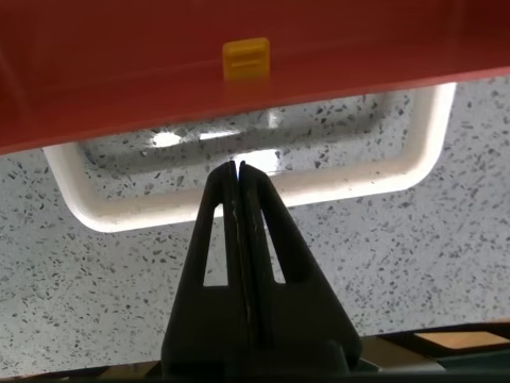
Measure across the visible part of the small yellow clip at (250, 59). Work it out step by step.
Real size ~ 1.5 cm
Opposite edges: (222, 59), (269, 59)
Apparent size = 269 - 222 = 47 px
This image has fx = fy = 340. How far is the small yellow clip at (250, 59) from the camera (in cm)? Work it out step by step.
Distance = focal length * real size / apparent size = 340 * 1.5 / 47 = 10.9 cm
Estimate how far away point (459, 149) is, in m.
0.17
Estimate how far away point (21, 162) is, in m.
0.16
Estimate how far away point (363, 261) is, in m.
0.21
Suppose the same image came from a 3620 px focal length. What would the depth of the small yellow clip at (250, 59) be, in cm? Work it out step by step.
Distance = focal length * real size / apparent size = 3620 * 1.5 / 47 = 115.5 cm
